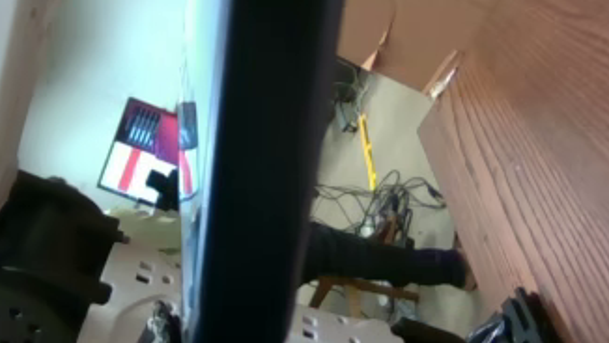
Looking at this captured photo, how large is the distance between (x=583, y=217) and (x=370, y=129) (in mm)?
3023

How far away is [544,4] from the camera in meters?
0.73

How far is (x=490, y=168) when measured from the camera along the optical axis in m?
0.71

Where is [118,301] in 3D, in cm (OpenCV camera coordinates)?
(-10.4, 7.3, 33.3)

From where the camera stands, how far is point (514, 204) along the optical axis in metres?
0.65

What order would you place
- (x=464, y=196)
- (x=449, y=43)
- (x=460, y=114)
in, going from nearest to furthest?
1. (x=464, y=196)
2. (x=460, y=114)
3. (x=449, y=43)

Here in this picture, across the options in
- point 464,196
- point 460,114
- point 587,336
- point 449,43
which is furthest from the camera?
point 449,43

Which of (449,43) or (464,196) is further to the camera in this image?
(449,43)

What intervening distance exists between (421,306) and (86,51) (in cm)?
282.7

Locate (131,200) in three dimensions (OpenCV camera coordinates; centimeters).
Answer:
(-102.5, 17.2, 350.5)

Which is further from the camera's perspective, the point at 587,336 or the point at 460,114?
the point at 460,114

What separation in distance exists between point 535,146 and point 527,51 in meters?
0.14

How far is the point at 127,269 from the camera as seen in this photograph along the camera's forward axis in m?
0.35

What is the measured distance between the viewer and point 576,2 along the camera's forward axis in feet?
2.23

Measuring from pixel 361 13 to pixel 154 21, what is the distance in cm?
331.3

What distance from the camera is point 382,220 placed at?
118.64 inches

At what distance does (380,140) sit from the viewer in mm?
3379

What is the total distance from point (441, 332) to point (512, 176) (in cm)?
28.8

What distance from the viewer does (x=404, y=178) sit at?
2943 millimetres

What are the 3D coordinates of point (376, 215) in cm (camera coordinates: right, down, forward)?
(34.2, 21.3, 310.6)

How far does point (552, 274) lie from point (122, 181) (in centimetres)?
323.2

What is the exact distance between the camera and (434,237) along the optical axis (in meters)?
2.56
